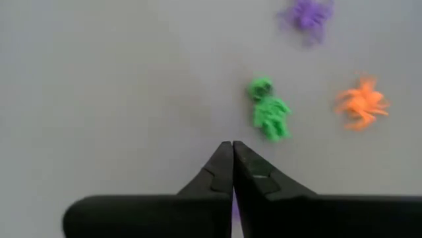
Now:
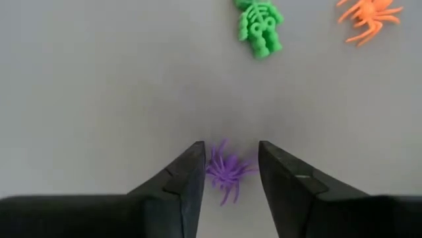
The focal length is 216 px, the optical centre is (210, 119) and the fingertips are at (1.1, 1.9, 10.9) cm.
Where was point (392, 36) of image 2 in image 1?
[383, 125]
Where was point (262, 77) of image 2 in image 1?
[273, 157]
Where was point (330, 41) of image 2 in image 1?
[330, 128]
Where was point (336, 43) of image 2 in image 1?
[336, 130]
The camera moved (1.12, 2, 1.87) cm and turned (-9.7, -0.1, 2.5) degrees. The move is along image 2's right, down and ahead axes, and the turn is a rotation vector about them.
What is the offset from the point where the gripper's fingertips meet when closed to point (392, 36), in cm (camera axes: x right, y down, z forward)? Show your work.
Same point in image 1: (383, 125)
Lens distortion: small
Corrected for the turn = (383, 125) rotated by (9.7, 0.1, -2.5) degrees = (385, 80)
Shift in y = 80 - 36 = 44 px
Pixels from centre = 80 - 119 = -39 px
Depth = (focal length × move down - pixels from centre × move ahead) / shift = (216 × 2 - (-39) × 1.87) / 44 = (432 - (-72.93)) / 44 = 504.93 / 44 = 11.5 cm
Right of the camera = (x - centre x) × depth / focal length = (392 - 210) × 11.5 / 216 = 9.7 cm
Down from the camera = (y - centre y) × depth / focal length = (36 - 119) × 11.5 / 216 = -4.4 cm
Offset = (right, down, depth) - fingertips = (9.7, -4.4, 11.5) - (1.1, 1.9, 10.9) = (8.6, -6.3, 0.6) cm
Between the fingers? no
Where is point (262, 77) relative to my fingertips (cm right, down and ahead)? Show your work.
Same point in image 1: (273, 157)
Lens distortion: small
Corrected for the turn = (273, 157) rotated by (9.7, 0.1, -2.5) degrees = (273, 117)
Shift in y = 117 - 77 = 40 px
Pixels from centre = 117 - 119 = -2 px
Depth = (focal length × move down - pixels from centre × move ahead) / shift = (216 × 2 - (-2) × 1.87) / 40 = (432 - (-3.74)) / 40 = 435.74 / 40 = 10.9 cm
Right of the camera = (x - centre x) × depth / focal length = (262 - 210) × 10.9 / 216 = 2.6 cm
Down from the camera = (y - centre y) × depth / focal length = (77 - 119) × 10.9 / 216 = -2.1 cm
Offset = (right, down, depth) - fingertips = (2.6, -2.1, 10.9) - (1.1, 1.9, 10.9) = (1.5, -4.0, 0.0) cm
Between the fingers? no
